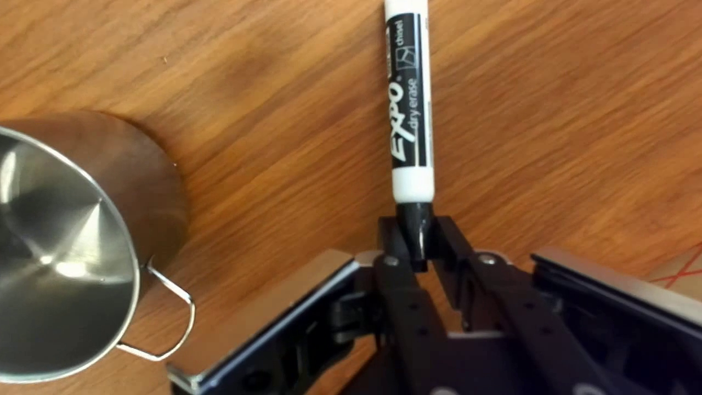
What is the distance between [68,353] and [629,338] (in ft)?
0.626

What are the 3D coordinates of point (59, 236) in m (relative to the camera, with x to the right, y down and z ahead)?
(-0.148, 0.019, 0.205)

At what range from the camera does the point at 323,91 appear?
0.202 m

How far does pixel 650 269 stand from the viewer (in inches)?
9.66

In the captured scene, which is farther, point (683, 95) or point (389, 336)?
point (683, 95)

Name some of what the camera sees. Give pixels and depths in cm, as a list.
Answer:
- marker [410,99]: 16.6 cm

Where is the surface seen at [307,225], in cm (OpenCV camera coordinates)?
(-2.5, 1.5, 22.2)

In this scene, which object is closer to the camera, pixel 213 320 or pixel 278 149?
pixel 278 149

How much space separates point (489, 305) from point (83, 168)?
0.130 m

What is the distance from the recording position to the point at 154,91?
196mm

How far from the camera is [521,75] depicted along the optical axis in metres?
0.207

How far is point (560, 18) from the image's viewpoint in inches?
7.88

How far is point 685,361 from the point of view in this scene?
9.0cm

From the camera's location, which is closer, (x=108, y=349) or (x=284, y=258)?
(x=108, y=349)

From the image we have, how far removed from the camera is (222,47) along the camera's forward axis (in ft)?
0.631

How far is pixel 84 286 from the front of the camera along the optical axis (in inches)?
7.96

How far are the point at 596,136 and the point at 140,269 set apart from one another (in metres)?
0.230

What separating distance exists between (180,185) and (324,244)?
0.267 ft
